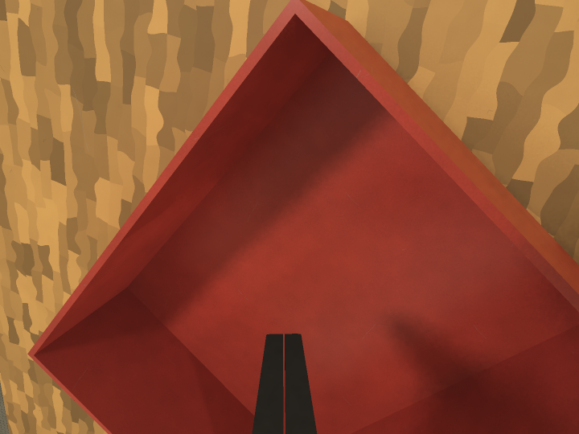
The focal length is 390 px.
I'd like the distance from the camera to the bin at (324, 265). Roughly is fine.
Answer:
25 centimeters.
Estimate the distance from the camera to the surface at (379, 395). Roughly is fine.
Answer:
27 centimeters.
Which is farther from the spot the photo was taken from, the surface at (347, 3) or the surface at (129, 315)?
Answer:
The surface at (129, 315).
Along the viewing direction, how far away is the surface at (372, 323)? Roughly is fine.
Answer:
25 centimeters.
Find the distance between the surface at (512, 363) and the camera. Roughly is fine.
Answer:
23 centimeters.
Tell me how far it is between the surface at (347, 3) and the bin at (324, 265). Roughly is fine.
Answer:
15 centimeters.
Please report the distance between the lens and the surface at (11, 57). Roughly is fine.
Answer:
28 centimeters.
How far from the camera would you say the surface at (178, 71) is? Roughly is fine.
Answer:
24 centimeters.
